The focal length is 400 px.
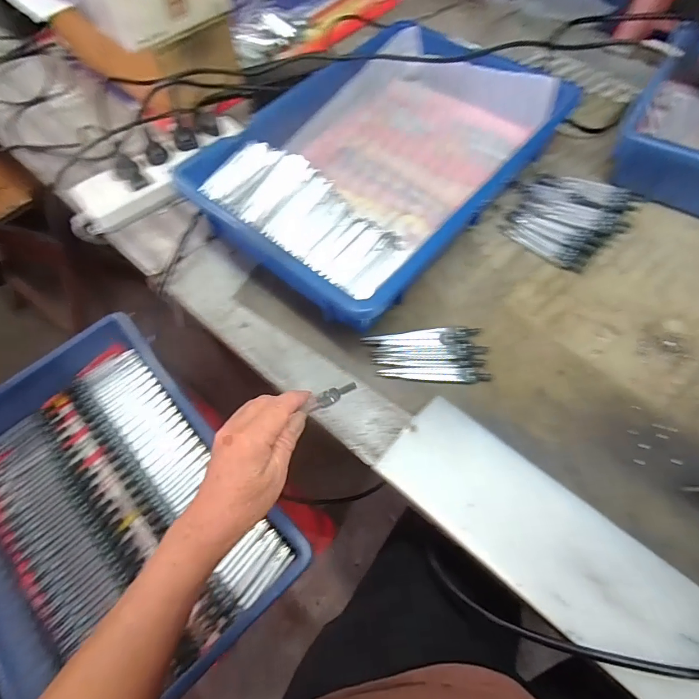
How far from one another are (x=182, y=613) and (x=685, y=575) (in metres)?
0.379

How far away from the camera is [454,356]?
1.320 feet

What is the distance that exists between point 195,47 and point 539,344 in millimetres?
580

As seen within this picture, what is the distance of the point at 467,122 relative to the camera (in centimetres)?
56.0

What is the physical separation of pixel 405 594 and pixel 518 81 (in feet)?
2.016

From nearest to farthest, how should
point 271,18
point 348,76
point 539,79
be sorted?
point 539,79 < point 348,76 < point 271,18

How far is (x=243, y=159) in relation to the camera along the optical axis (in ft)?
1.511

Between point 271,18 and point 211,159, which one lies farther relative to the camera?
point 271,18

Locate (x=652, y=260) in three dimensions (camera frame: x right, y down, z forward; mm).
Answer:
(346, -102, 462)

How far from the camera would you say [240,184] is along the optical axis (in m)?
0.447

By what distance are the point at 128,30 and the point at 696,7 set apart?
1667 millimetres

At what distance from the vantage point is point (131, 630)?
0.255 m

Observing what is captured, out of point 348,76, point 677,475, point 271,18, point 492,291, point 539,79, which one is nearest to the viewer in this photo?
point 677,475

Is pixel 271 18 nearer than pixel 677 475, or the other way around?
pixel 677 475

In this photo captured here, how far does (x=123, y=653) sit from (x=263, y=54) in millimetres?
763

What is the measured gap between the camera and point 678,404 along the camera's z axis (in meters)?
0.384

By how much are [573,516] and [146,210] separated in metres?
0.564

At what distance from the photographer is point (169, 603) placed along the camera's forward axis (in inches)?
10.52

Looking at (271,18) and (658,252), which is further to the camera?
(271,18)

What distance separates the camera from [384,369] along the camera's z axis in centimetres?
41.0

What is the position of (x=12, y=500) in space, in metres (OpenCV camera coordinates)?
(-0.424, 0.190, 0.510)

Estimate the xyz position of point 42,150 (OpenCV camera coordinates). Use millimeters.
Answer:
(-440, -286, 581)

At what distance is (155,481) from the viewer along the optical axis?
509 millimetres
